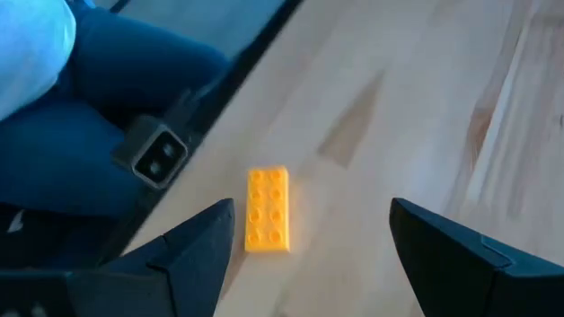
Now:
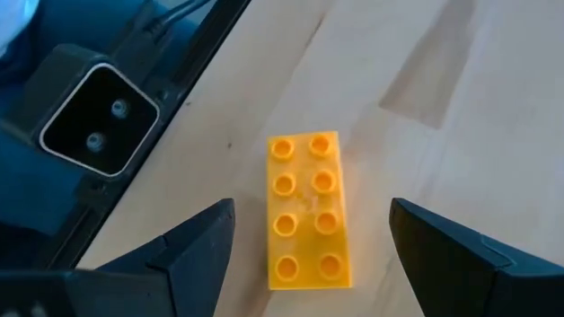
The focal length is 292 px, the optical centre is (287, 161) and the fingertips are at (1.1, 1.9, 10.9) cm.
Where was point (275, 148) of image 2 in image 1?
[252, 176]
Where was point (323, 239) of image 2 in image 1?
[273, 223]
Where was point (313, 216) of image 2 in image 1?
[269, 212]
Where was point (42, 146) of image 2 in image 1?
[133, 170]
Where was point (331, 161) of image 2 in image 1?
[281, 184]
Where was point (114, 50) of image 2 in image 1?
[167, 118]
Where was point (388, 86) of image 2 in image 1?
[321, 141]
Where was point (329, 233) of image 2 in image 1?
[276, 221]
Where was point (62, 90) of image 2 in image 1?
[145, 141]
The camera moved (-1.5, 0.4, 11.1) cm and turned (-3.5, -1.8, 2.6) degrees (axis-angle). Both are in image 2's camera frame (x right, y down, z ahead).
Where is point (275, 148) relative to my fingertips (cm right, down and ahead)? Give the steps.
Same point in image 1: (252, 176)
Lens distortion: small
Without the rotation = (252, 176) rotated by (3.5, 1.8, -2.6) degrees = (262, 159)
Shift in x = 262 - 275 = -13 px
Pixels from centre = 262 - 287 = -25 px
Depth = (focal length * move right - pixels from centre * move ahead) / shift = (292 * (-1.5) - (-25) * 11.1) / (-13) = (-438 - (-277.5)) / (-13) = -160.5 / (-13) = 12.3 cm
Right of the camera = (x - centre x) * depth / focal length = (275 - 287) * 12.3 / 292 = -0.5 cm
Down from the camera = (y - centre y) * depth / focal length = (148 - 161) * 12.3 / 292 = -0.5 cm
Offset = (right, down, depth) - fingertips = (-0.5, -0.5, 12.3) - (1.1, 1.9, 10.9) = (-1.6, -2.4, 1.4) cm
Between the fingers? no
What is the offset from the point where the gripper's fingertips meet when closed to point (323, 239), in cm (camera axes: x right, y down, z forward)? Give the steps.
Same point in image 1: (273, 223)
Lens distortion: small
Without the rotation = (273, 223) rotated by (3.5, 1.8, -2.6) degrees = (285, 205)
Shift in x = 285 - 323 = -38 px
Pixels from centre = 285 - 287 = -2 px
Depth = (focal length * move right - pixels from centre * move ahead) / shift = (292 * (-1.5) - (-2) * 11.1) / (-38) = (-438 - (-22.2)) / (-38) = -415.8 / (-38) = 10.9 cm
Right of the camera = (x - centre x) * depth / focal length = (323 - 287) * 10.9 / 292 = 1.3 cm
Down from the camera = (y - centre y) * depth / focal length = (239 - 161) * 10.9 / 292 = 2.9 cm
Offset = (right, down, depth) - fingertips = (1.3, 2.9, 10.9) - (1.1, 1.9, 10.9) = (0.2, 1.0, 0.0) cm
Between the fingers? yes
